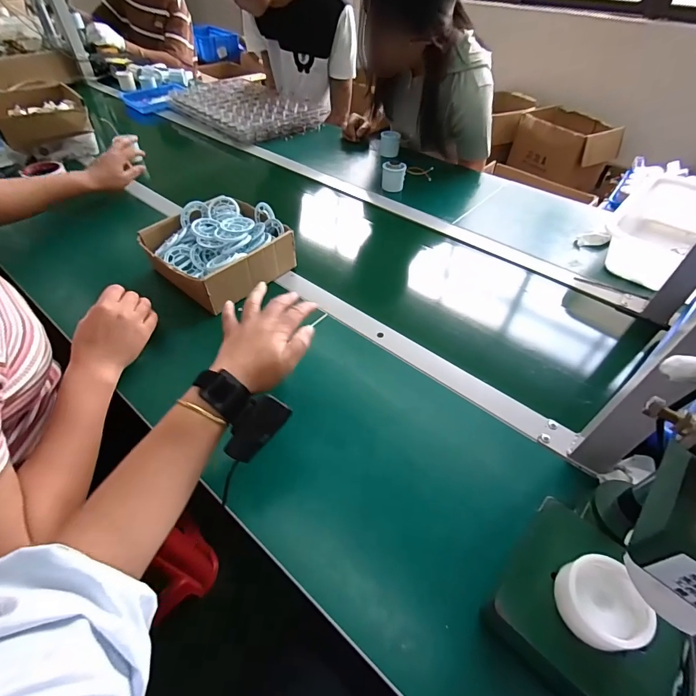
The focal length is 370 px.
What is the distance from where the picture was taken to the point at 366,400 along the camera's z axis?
0.590 metres

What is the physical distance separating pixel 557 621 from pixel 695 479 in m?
0.209

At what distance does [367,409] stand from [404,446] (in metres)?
0.079

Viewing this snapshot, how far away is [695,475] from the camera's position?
0.182 metres

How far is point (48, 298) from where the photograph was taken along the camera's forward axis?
952 millimetres

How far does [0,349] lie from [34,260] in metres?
0.691

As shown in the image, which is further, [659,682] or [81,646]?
[659,682]

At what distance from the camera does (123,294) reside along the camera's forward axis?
1.731 feet

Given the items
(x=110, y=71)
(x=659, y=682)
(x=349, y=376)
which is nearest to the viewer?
(x=659, y=682)

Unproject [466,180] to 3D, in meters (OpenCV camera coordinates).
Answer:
(0.340, -0.481, 1.072)

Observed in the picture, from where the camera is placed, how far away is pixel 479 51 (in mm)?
866

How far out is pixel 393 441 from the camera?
22.24 inches

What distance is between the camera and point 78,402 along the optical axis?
1.473 feet

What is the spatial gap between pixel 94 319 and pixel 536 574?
565 mm

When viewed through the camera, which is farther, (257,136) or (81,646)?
(257,136)

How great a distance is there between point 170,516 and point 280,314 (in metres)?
0.233

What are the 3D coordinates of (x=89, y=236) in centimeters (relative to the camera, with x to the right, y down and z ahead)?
(-64.0, -27.7, 92.4)

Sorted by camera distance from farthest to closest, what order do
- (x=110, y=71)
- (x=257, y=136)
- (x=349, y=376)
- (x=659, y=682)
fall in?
(x=110, y=71) → (x=257, y=136) → (x=349, y=376) → (x=659, y=682)

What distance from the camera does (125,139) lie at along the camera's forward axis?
89.1cm

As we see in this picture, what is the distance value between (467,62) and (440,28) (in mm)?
136

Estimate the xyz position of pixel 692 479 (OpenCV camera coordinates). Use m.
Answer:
(0.167, 0.064, 0.181)

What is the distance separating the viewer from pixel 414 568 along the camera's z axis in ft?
1.583

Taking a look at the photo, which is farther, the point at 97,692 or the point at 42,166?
the point at 42,166
